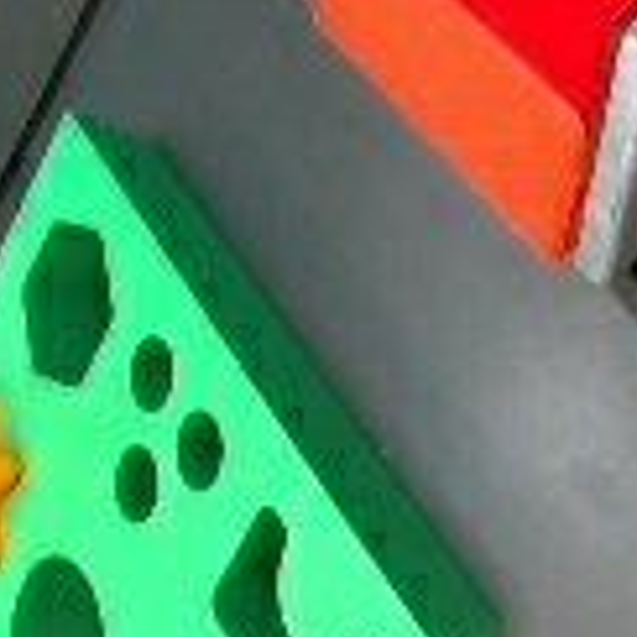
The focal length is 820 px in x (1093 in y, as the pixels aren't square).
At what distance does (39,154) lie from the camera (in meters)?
0.437

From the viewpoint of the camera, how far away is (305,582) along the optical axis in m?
0.281

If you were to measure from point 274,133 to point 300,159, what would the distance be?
1.7 centimetres

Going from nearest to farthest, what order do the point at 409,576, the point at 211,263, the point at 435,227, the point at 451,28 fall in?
the point at 451,28, the point at 409,576, the point at 435,227, the point at 211,263

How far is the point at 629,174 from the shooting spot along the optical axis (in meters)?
0.112

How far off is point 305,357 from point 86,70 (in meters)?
0.175

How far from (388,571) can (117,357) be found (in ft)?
0.421

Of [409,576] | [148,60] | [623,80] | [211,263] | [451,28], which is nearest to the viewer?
[623,80]

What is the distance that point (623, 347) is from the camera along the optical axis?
274 mm

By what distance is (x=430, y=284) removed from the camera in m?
0.314

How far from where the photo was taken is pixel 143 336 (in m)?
0.324

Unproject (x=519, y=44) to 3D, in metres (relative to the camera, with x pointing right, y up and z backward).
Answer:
(0.032, 0.033, -0.128)

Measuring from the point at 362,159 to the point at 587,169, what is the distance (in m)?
0.214

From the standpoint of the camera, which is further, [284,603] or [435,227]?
[435,227]

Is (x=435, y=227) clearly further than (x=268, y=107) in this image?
No

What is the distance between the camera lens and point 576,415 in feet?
0.926

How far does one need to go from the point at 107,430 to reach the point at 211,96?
122mm

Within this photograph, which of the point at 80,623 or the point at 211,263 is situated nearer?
the point at 211,263

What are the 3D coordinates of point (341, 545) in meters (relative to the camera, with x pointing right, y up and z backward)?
(0.008, -0.056, -0.274)

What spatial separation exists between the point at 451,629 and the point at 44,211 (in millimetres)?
212

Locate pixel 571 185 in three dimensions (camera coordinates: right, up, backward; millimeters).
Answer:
(39, 15, -123)

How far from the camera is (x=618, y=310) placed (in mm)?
275

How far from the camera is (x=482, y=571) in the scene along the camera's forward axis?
299mm
